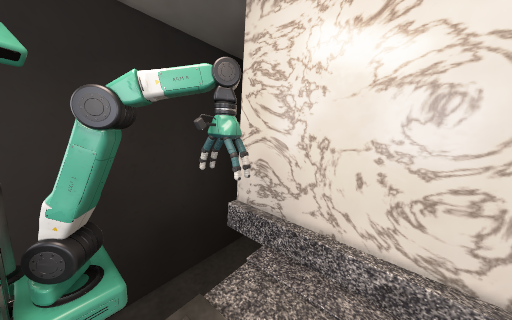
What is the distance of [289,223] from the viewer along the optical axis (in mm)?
888

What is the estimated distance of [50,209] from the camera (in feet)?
1.40

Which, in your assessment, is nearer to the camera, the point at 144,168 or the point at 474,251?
the point at 474,251

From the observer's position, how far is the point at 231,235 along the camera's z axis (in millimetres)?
2358

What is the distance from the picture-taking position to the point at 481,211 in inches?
20.27

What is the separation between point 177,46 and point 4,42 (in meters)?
1.24

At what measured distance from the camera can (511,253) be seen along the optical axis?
489 mm

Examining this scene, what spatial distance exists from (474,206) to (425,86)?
0.37 m

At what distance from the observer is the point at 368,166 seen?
0.68 meters

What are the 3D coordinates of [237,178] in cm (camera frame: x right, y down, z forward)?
(-4.6, 4.6, 45.8)

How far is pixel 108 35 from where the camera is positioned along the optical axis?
3.749 feet

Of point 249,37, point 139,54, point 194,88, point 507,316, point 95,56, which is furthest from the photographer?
point 139,54

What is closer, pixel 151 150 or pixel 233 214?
pixel 233 214

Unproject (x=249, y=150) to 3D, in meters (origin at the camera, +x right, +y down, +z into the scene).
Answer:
(-0.036, -0.053, 1.033)

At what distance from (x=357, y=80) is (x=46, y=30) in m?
1.53

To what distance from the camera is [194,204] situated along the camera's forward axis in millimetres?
1840

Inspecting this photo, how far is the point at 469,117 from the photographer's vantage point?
512mm

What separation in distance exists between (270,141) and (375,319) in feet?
2.51

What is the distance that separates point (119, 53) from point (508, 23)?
172.5 centimetres

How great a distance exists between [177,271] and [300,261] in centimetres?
153.3

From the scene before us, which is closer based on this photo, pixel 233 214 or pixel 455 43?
pixel 455 43

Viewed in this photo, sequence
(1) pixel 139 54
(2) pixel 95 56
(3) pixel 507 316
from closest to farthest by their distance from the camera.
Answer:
1. (3) pixel 507 316
2. (2) pixel 95 56
3. (1) pixel 139 54

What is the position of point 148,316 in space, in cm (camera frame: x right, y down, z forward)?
(-83.4, 121.5, 142.8)
